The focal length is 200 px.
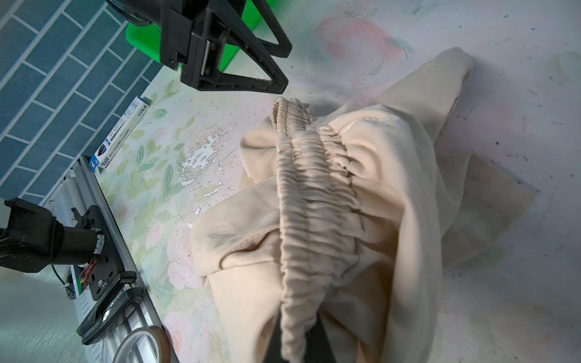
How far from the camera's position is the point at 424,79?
0.239 m

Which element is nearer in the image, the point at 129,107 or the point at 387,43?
the point at 387,43

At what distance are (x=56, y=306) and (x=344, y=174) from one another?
2.048 feet

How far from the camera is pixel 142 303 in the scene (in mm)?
331

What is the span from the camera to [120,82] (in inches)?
21.47

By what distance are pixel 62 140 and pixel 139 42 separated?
1.125ft

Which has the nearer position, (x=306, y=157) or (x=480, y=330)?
(x=306, y=157)

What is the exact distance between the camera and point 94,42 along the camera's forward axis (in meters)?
0.480

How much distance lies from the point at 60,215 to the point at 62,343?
0.280 meters

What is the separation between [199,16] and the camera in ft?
0.510

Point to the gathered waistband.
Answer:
(311, 194)

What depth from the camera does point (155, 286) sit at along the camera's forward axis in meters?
0.332

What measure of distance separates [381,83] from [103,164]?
626 millimetres

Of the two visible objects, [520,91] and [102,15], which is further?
[102,15]

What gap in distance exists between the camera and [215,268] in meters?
0.105

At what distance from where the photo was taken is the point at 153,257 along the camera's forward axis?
0.353 metres

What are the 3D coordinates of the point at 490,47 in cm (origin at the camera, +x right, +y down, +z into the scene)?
(24.4, -16.6, 25.5)

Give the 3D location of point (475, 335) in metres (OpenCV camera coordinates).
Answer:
(0.161, 0.124, 0.182)
